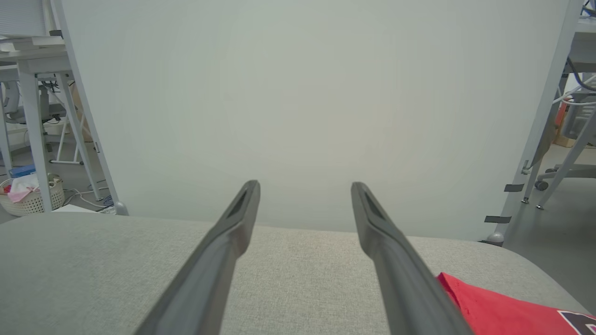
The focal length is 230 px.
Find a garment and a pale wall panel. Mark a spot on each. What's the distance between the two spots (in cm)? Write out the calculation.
Garment: at (493, 309), depth ≈ 23.2 cm
Pale wall panel: at (298, 92), depth ≈ 55.4 cm
Offset in the image plane ≈ 39.1 cm
Depth offset = 55.4 − 23.2 = 32.2 cm
Distance = √(offset in the image plane² + depth offset²) = √(39.1² + 32.2²) = 50.7 cm
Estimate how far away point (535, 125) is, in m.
0.491
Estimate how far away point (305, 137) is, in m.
0.588
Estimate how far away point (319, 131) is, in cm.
57.7
